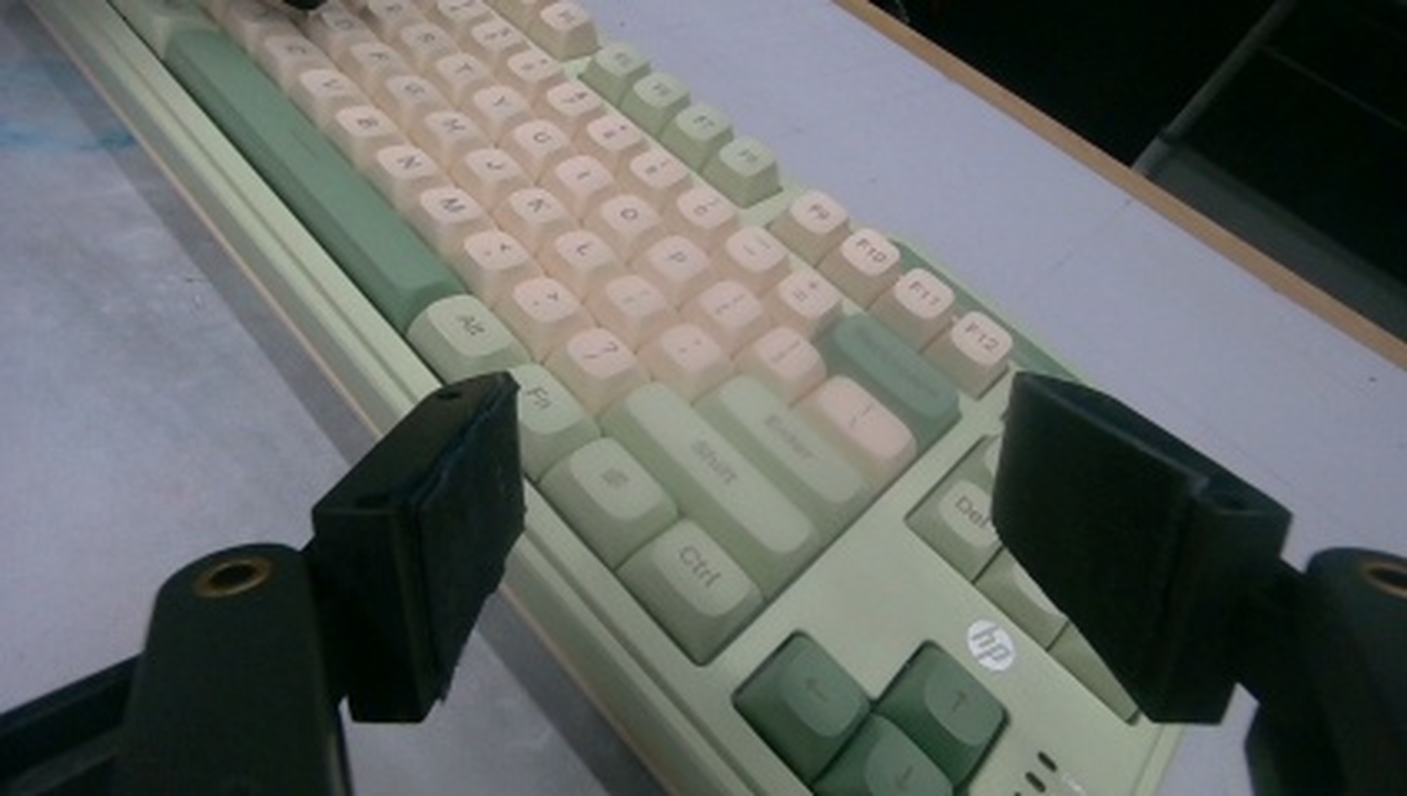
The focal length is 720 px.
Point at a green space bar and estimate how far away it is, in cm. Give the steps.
Location: (373, 243)
Edge pixels: (281, 194), (333, 149)
Size in the image = √((333 - 281)² + (194 - 149)²) = 69 px
Real size ≈ 1.7 cm
Distance from the camera = focal length × real size / size in the image = 720 × 1.7 / 69 = 17.7 cm
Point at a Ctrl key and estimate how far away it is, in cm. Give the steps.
Location: (681, 575)
Edge pixels: (652, 544), (732, 632)
Size in the image = √((732 - 652)² + (632 - 544)²) = 119 px
Real size ≈ 2.1 cm
Distance from the camera = focal length × real size / size in the image = 720 × 2.1 / 119 = 12.7 cm
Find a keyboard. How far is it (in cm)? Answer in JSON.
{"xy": [476, 190], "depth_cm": 18.5}
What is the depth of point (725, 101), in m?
0.316
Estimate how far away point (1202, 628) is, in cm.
7.0
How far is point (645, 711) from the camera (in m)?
0.124
